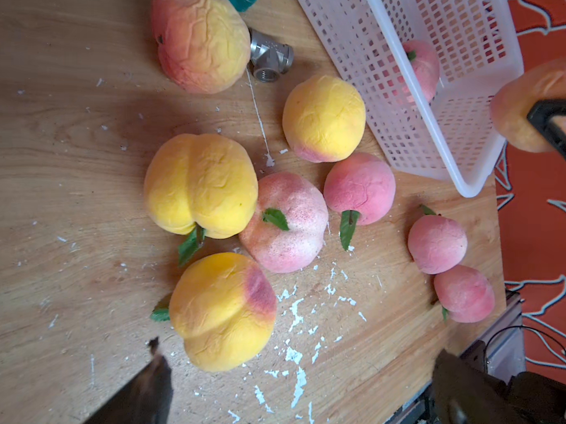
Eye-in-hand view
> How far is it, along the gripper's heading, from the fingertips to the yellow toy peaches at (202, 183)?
10.3 centimetres
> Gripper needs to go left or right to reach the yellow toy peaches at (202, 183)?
left
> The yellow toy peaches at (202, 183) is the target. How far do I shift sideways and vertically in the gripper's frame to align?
5.8 centimetres left; 2.4 centimetres up
